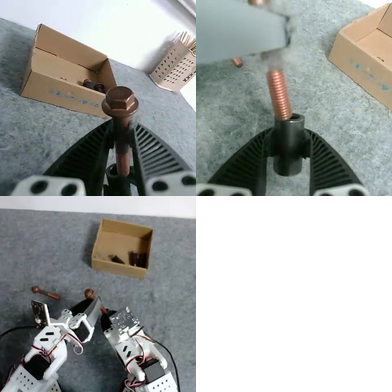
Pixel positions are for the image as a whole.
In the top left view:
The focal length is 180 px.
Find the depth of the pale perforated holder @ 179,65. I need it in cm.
62.1 centimeters
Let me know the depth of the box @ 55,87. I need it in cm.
26.7 centimeters
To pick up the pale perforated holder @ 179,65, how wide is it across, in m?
0.156 meters
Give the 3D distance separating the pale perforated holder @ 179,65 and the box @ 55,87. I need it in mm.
465 millimeters
